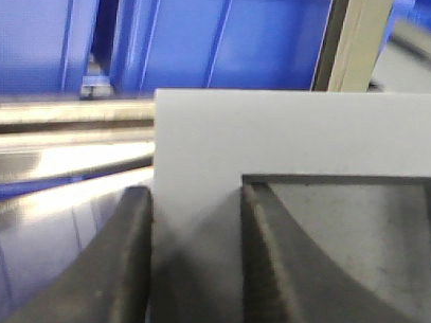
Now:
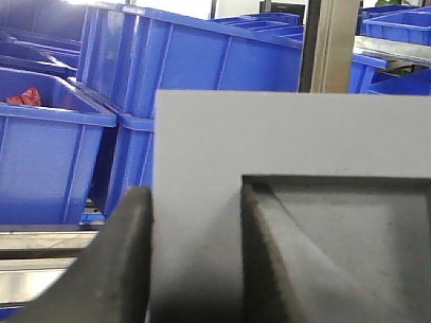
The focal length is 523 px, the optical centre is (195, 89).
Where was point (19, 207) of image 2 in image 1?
[7, 72]
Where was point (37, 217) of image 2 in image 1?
[30, 83]
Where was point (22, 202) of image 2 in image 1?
[10, 67]
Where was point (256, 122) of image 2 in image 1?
moved
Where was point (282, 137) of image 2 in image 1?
moved
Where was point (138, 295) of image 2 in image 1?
on the gripper
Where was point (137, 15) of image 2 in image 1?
out of view
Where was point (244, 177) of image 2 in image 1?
moved
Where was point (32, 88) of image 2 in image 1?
out of view
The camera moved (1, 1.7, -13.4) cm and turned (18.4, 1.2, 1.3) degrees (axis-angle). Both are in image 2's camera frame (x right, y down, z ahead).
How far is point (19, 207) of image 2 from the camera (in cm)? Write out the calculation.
In image 1: (7, 72)
Lens distortion: small
Corrected for the turn = (7, 72) rotated by (-18.4, -1.2, -1.3) degrees = (-13, 250)
Shift in y = 250 - 207 = 43 px
Pixels from centre = 250 - 89 = 161 px
Depth = (focal length * move down - pixels from centre * move ahead) / shift = (523 * 1.7 - 161 * (-13.4)) / 43 = (889.1 - (-2157.4)) / 43 = 3046.5 / 43 = 70.8 cm
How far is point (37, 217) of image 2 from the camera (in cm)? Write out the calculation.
In image 1: (30, 83)
Lens distortion: small
Corrected for the turn = (30, 83) rotated by (-18.4, -1.2, -1.3) degrees = (11, 261)
Shift in y = 261 - 217 = 44 px
Pixels from centre = 261 - 89 = 172 px
Depth = (focal length * move down - pixels from centre * move ahead) / shift = (523 * 1.7 - 172 * (-13.4)) / 44 = (889.1 - (-2304.8)) / 44 = 3193.9 / 44 = 72.6 cm
